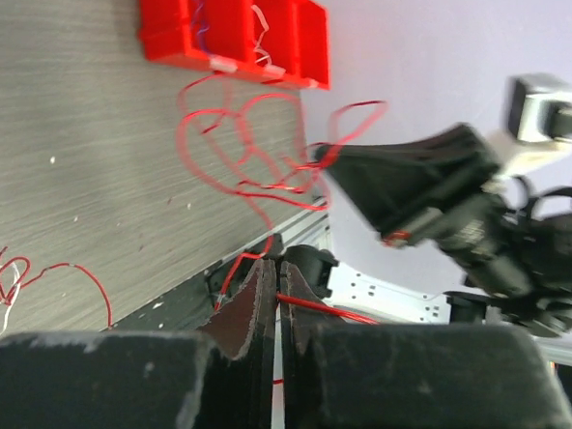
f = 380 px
Prompt: So how far away from us is the surface at (40, 83) in this picture in mm? No need to be exact. Leave out the unit.
Response: 355

Prompt: Camera-to-surface at (227, 177) range in mm? No need to be exact. Leave out the unit.
Response: 588

Prompt: Say the depth of the surface at (72, 225). Report lengths in mm. No need to be exact. Leave out the unit.
Response: 386

Prompt: Distance of the surface at (100, 24) from the lens in mm? No need to be exact. Leave out the unit.
Response: 404

Prompt: Tell me the distance between the camera and the surface at (345, 237). Report lengths in mm. No need to be exact. Leave out the unit.
Response: 891

Prompt: Depth of the surface at (299, 314) from the viewer in mm? No need to be exact. Leave out the unit.
Response: 89

Prompt: Estimate the camera's range to the surface at (554, 56). Report lengths in mm. No need to be exact. Leave out the unit.
Response: 596

Prompt: Next, the distance between the surface at (72, 225) and the surface at (100, 24). Report lengths in mm. No need to be exact. Leave out the unit.
Response: 215

